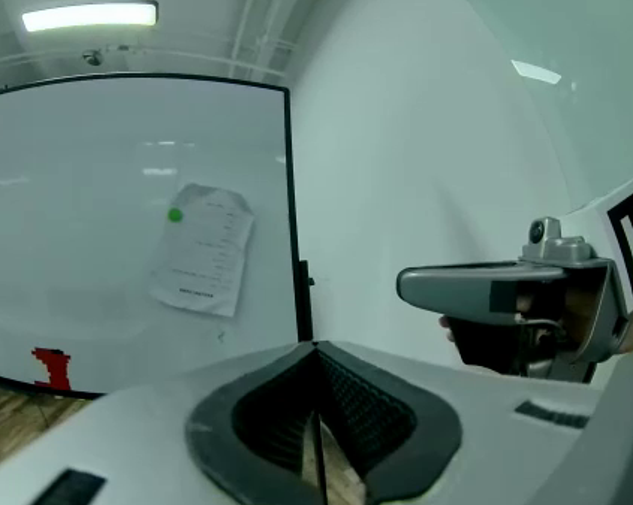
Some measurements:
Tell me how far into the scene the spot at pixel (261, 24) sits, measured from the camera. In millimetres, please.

Maybe 1522 millimetres.

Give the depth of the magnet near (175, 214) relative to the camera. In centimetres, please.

48.5 centimetres from the camera.

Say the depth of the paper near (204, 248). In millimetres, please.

It's roughly 506 millimetres from the lens.

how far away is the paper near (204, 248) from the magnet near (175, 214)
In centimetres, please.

They're about 11.1 centimetres apart.

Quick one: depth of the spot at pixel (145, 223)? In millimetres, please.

Somewhere near 456 millimetres.

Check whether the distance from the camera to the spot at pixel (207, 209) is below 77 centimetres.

Yes

